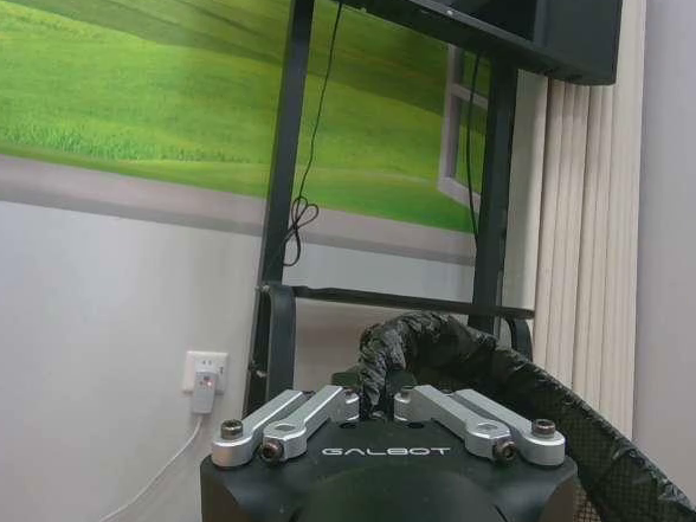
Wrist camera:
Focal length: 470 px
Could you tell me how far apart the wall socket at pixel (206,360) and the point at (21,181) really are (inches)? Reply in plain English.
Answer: In the real scene, the wall socket at pixel (206,360) and the point at (21,181) are separated by 19.0 inches, point to point.
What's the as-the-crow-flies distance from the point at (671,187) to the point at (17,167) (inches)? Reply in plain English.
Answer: A string stretched from the point at (671,187) to the point at (17,167) would measure 58.6 inches.
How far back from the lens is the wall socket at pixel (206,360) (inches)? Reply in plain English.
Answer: The distance from the camera to the wall socket at pixel (206,360) is 37.7 inches.
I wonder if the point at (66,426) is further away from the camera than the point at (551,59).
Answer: Nope.
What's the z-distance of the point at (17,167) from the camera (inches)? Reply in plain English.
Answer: The point at (17,167) appears at a camera distance of 34.0 inches.
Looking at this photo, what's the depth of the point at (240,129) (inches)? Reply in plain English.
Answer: The point at (240,129) sits 40.0 inches from the camera.
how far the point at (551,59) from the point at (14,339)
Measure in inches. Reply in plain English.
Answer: Between the point at (551,59) and the point at (14,339), the distance is 48.6 inches.
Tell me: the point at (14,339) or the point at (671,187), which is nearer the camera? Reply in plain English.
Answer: Between the point at (671,187) and the point at (14,339), the nearer to the camera turns out to be the point at (14,339).
